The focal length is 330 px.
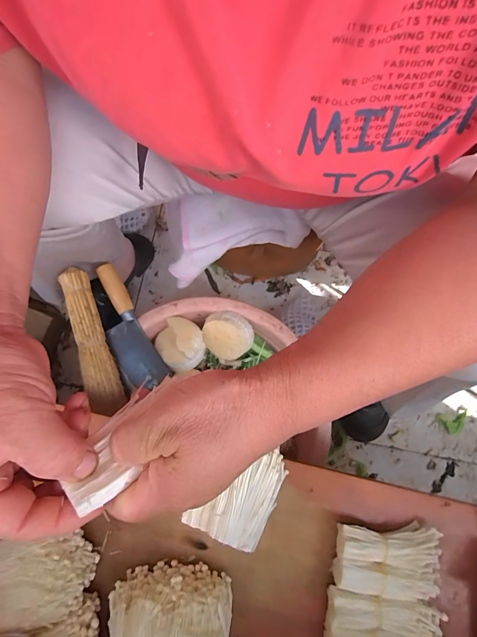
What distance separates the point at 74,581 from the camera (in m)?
0.329

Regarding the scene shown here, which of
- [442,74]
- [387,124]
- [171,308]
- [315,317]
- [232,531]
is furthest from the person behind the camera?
[315,317]

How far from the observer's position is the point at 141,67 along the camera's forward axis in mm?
163

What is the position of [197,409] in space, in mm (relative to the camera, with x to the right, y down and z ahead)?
(-22, 48, 173)

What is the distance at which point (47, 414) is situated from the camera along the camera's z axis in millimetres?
165

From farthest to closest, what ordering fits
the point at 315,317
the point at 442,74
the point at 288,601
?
1. the point at 315,317
2. the point at 288,601
3. the point at 442,74

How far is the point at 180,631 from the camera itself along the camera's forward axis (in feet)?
0.991

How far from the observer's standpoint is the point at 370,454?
0.642m

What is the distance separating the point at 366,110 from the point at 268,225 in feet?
1.049

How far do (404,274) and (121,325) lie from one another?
45.5cm

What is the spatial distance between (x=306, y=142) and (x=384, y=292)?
3.66 inches

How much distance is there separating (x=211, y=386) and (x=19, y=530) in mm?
125

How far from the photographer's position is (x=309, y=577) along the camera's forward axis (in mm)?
368

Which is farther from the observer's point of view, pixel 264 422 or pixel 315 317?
pixel 315 317

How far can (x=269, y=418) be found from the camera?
0.582ft

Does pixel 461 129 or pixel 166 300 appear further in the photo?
pixel 166 300

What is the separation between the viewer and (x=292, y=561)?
14.57 inches

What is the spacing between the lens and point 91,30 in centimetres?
15.5

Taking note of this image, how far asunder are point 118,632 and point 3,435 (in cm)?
28.5

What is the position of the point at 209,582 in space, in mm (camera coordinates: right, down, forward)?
(-31, 277, 342)

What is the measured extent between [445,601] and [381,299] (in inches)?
15.94

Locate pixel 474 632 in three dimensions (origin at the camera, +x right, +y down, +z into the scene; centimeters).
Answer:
(25.8, 34.4, 35.7)

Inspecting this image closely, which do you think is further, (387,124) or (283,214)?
(283,214)
